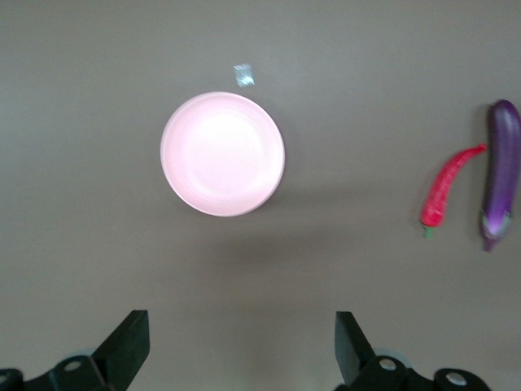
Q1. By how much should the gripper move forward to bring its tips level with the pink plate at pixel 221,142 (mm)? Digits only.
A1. 372

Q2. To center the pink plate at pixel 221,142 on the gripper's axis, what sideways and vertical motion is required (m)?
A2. left 0.059 and up 0.123

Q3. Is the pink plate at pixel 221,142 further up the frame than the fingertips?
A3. yes

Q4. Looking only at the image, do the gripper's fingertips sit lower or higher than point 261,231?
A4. lower

